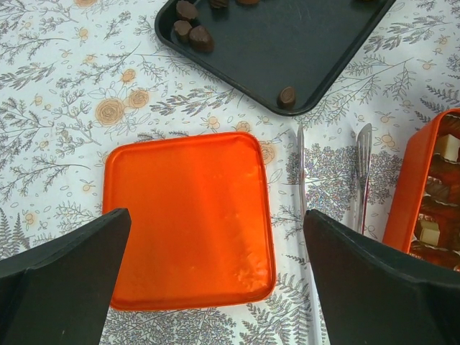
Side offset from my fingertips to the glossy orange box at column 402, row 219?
Right: 17.4cm
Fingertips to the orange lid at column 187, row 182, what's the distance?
21.3cm
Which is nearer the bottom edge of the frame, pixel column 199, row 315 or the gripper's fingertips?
Pixel column 199, row 315
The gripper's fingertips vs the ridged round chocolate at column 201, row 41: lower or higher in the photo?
Lower
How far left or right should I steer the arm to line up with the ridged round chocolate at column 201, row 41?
Left: 2.4cm
